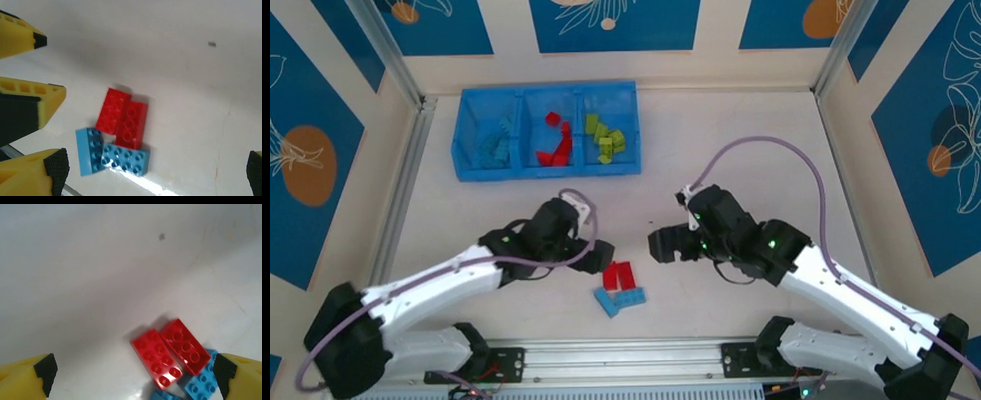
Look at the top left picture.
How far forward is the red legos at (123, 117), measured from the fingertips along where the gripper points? 6.2 inches.
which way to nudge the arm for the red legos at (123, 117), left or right Left.
